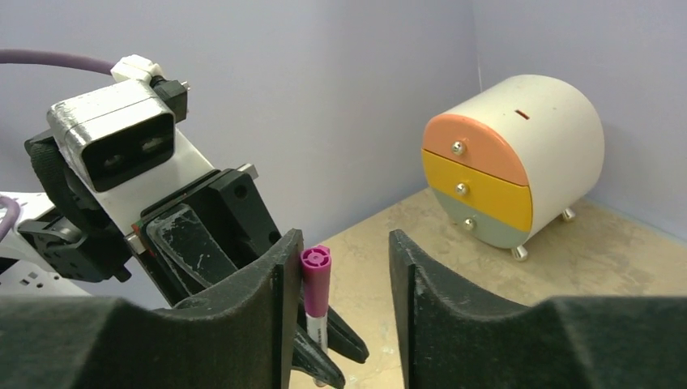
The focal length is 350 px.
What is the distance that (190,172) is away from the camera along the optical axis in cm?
19.4

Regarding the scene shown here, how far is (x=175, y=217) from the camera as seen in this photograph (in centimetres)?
16.9

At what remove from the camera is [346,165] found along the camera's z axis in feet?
2.576

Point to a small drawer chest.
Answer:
(518, 161)

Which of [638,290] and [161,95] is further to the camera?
[638,290]

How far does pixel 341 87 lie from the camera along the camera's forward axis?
27.81 inches

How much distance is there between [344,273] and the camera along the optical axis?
0.694 meters

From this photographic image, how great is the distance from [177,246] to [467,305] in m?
0.145

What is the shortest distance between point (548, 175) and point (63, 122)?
512 mm

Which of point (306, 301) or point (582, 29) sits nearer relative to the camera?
point (306, 301)

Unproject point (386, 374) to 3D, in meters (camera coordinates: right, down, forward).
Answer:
(0.053, 0.252, 0.501)

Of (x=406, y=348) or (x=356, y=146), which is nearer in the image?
(x=406, y=348)

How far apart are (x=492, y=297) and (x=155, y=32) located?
0.663 meters

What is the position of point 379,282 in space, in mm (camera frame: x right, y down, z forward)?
(55, 153, 646)

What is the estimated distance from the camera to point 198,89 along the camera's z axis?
2.022ft

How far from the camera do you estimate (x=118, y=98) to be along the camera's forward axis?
0.490 feet

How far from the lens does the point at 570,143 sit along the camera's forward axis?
48.6cm

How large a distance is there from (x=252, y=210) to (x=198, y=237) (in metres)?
0.033
